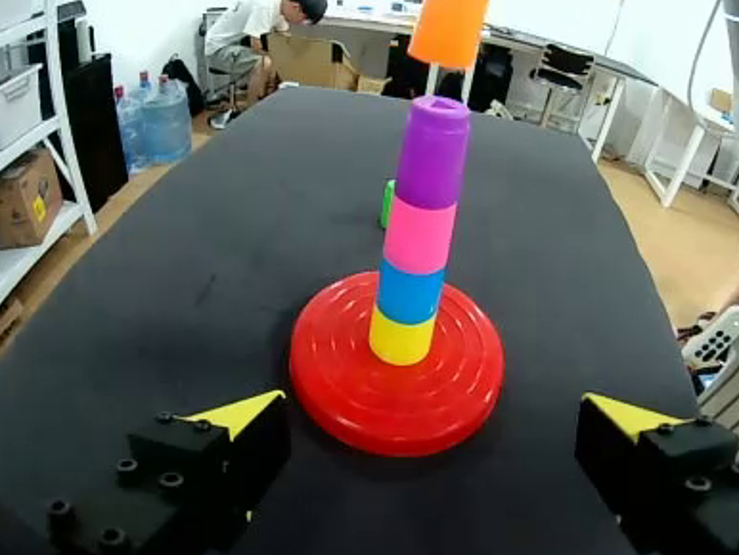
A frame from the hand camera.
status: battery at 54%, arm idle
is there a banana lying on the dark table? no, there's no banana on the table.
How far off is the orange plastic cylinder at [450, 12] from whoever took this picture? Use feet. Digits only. 0.5
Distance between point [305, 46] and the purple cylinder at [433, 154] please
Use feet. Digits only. 5.9
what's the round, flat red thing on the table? a red disc-shaped base
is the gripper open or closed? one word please open
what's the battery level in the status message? 54%
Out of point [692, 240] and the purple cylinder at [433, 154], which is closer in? purple cylinder at [433, 154]
